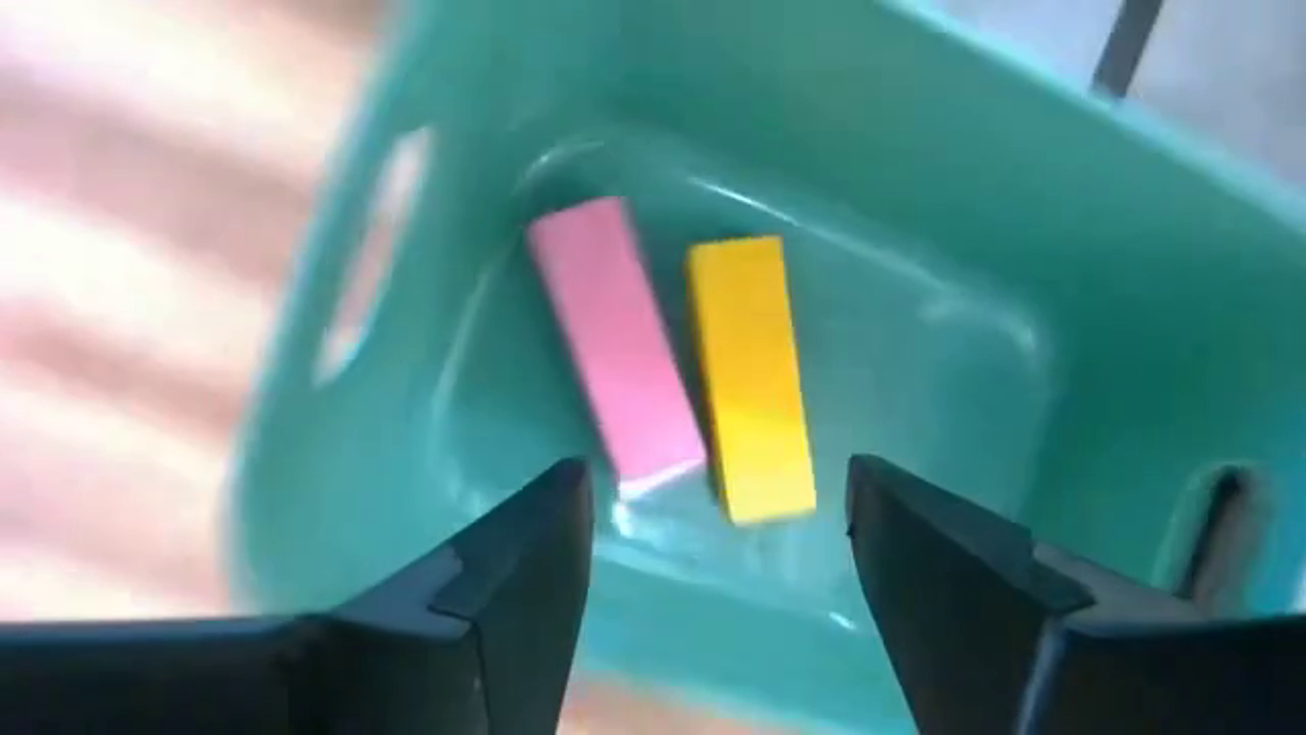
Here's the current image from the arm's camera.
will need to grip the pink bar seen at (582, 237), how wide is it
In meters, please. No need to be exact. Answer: Maybe 0.02m.
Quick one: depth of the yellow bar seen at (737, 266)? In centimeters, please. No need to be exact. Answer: Estimated at 17cm.
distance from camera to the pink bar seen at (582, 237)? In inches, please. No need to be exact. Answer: The pink bar seen at (582, 237) sits about 6in away.
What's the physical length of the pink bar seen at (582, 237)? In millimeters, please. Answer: Best guess, 71mm.
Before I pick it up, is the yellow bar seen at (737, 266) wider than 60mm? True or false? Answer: False.
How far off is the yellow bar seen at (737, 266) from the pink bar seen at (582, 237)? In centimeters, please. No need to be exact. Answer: Roughly 4cm in a straight line.
